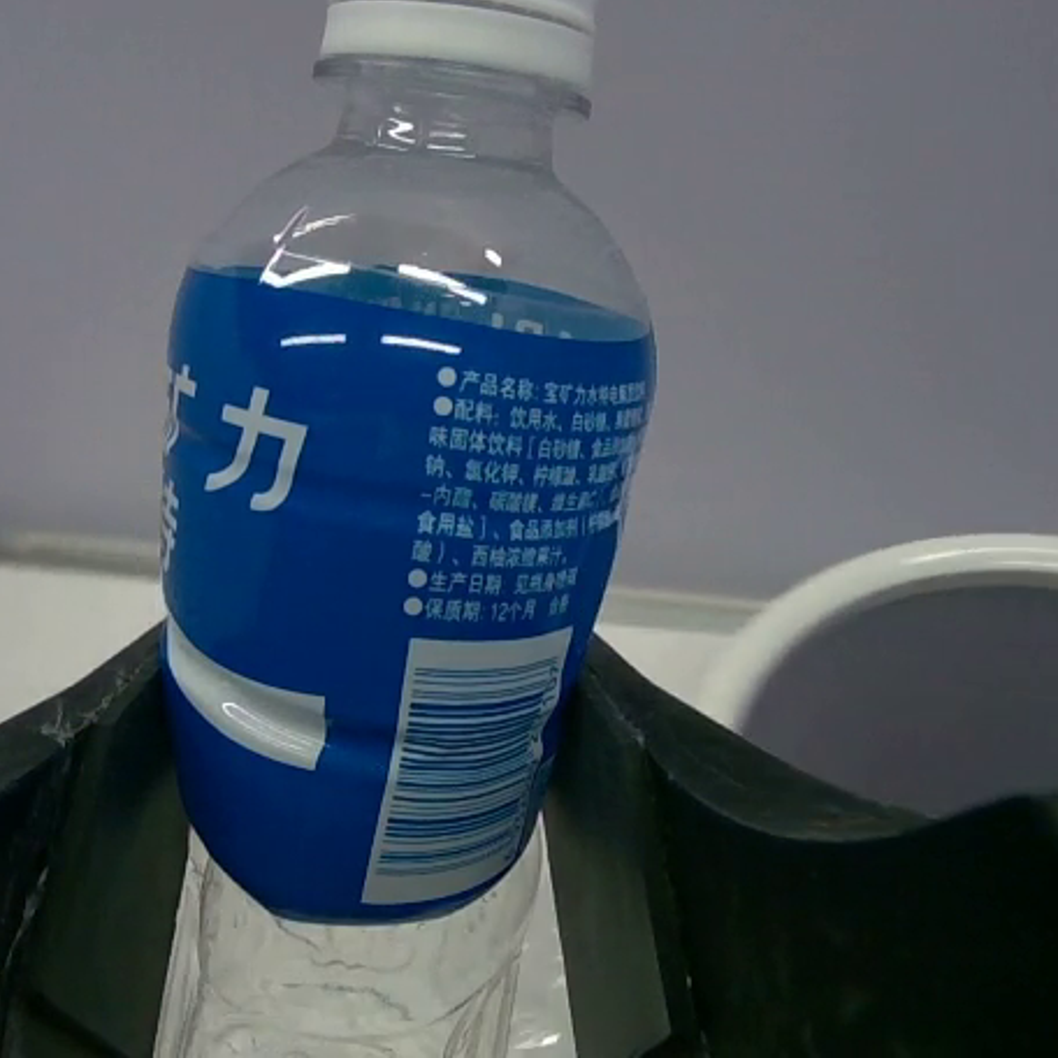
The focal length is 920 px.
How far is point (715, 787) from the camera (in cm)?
7.6
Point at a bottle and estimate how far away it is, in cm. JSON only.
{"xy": [411, 356], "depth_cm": 9.0}
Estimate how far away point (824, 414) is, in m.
0.57
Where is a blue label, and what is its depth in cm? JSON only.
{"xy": [395, 483], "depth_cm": 9.3}
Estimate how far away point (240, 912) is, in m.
0.12
